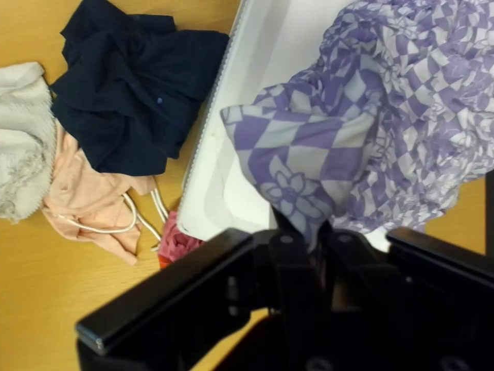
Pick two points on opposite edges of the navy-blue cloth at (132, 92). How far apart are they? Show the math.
True size ≈ 17.7 cm
Endpoints: (66, 71), (197, 114)
Apparent size = √((197 − 66)² + (114 − 71)²) = 138 px
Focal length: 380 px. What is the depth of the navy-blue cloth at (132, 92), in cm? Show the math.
Distance from the camera = focal length × true size ÷ apparent size = 380 × 17.7 ÷ 138 = 48.7 cm
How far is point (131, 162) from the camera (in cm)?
53.1
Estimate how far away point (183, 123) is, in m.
0.514
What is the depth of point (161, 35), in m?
0.509
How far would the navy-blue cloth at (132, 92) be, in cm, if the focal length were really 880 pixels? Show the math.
Distance from the camera = focal length × true size ÷ apparent size = 880 × 17.7 ÷ 138 = 112.9 cm
